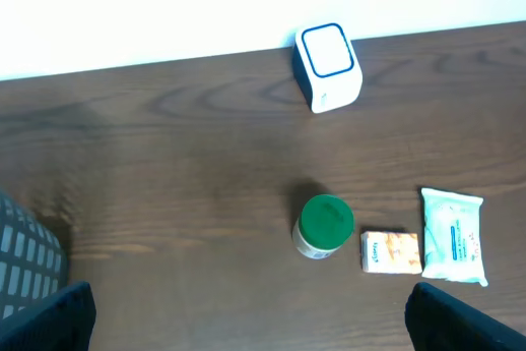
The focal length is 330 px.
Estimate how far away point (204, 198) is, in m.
0.507
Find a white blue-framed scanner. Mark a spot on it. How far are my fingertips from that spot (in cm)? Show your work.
Where the fingertips would meet: pixel (244, 300), depth: about 9.5 cm
White blue-framed scanner: pixel (328, 72), depth: about 52.4 cm
Ahead = object depth - fingertip depth = 52.4 - 9.5 = 42.9 cm
Right of the fingertips: about 12.9 cm
Down from the fingertips: about -21.0 cm
Total distance = sqrt(ahead^2 + right^2 + down^2) = sqrt(42.9^2 + 12.9^2 + (-21.0)^2) = 49.5 cm
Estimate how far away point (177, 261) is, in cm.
46.8
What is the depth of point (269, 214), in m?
0.498
